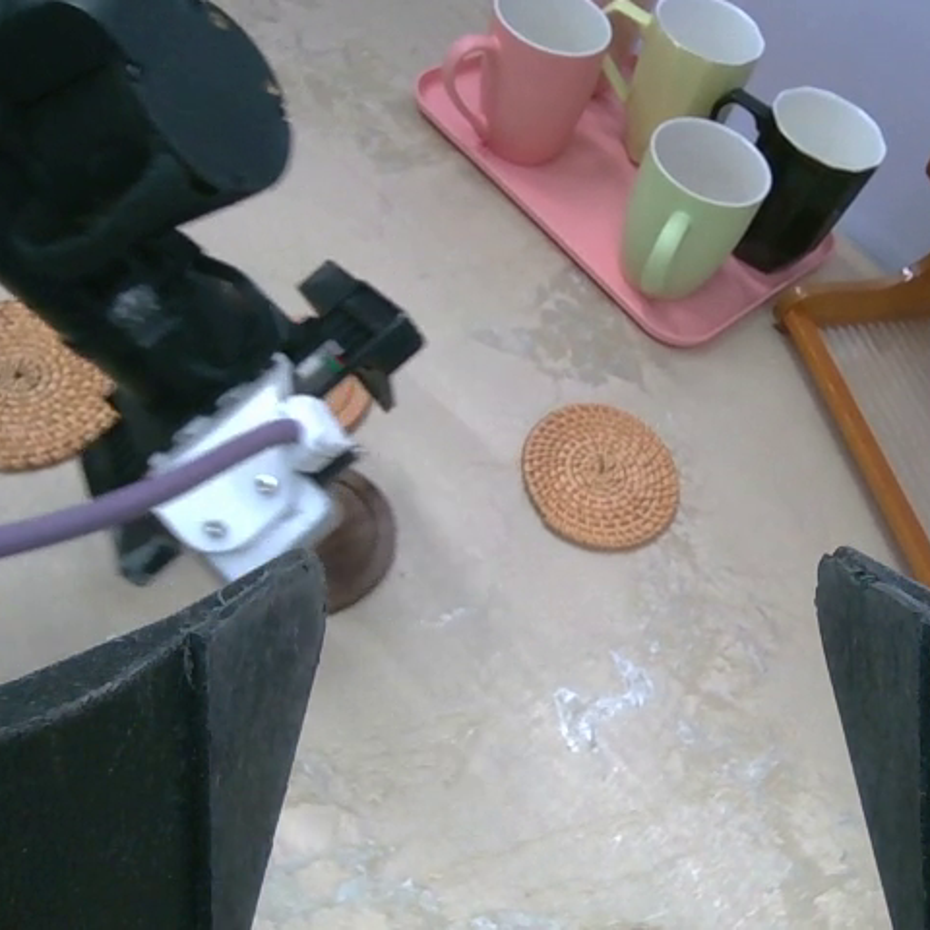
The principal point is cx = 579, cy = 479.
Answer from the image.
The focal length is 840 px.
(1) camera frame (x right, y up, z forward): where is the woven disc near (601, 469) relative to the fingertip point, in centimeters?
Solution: 1.5, 2.1, 36.0
